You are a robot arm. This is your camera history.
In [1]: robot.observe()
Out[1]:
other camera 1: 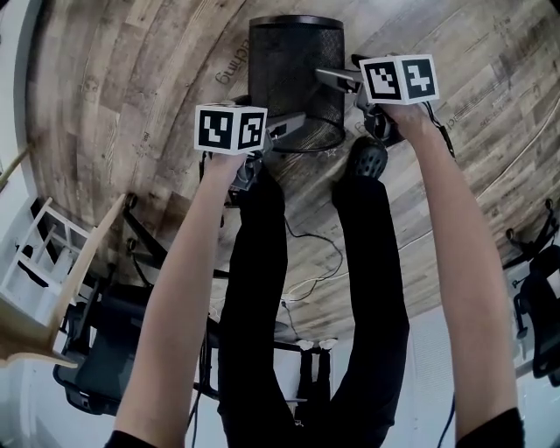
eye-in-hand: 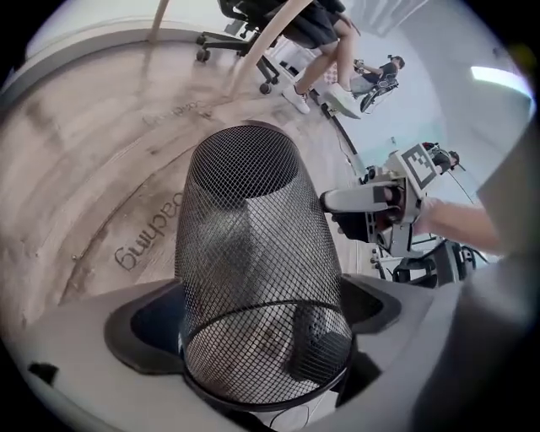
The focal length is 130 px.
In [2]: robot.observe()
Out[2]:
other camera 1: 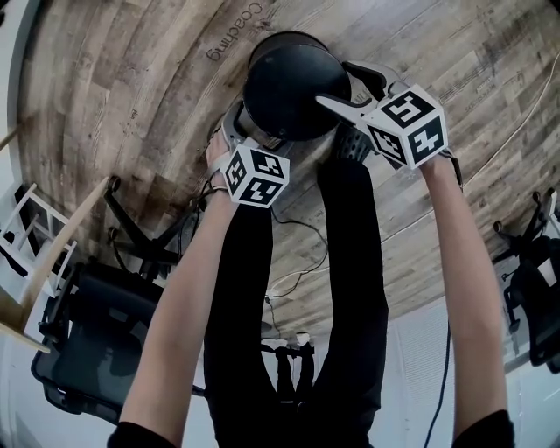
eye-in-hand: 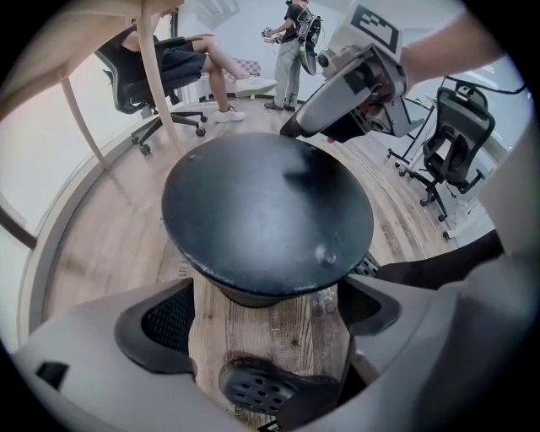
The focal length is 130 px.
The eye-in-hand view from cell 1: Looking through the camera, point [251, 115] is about 16.9 in away.
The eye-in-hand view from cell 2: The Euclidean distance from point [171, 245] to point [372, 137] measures 111.6 in.
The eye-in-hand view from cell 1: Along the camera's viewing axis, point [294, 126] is 26.2 in out.
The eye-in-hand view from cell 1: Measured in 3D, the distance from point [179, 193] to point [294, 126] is 29.6 in.
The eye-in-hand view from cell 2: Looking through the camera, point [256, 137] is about 5.3 in away.
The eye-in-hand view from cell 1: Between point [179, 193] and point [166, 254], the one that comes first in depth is point [166, 254].
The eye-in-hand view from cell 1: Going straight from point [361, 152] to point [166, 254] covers 145.9 in.
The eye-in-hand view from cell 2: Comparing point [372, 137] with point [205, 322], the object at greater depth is point [372, 137].
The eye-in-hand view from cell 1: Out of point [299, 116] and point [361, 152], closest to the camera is point [299, 116].
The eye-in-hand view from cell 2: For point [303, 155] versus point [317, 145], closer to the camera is point [303, 155].
